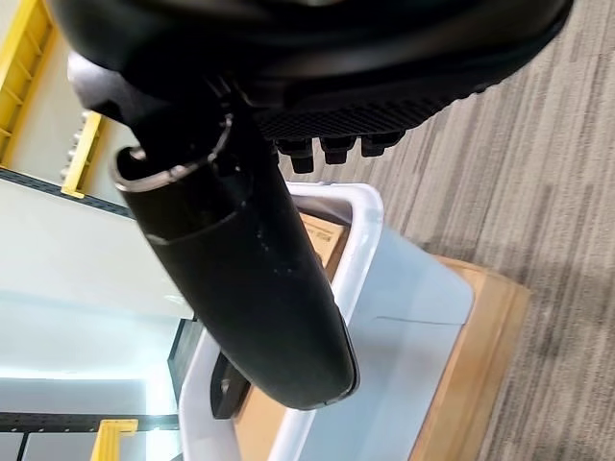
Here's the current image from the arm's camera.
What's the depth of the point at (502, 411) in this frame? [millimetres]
531 mm
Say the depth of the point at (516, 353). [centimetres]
53.2 cm
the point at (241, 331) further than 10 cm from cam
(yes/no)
No
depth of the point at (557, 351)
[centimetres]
51.6 cm
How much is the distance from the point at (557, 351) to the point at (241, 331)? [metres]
0.670 m
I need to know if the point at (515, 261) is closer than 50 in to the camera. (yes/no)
Yes
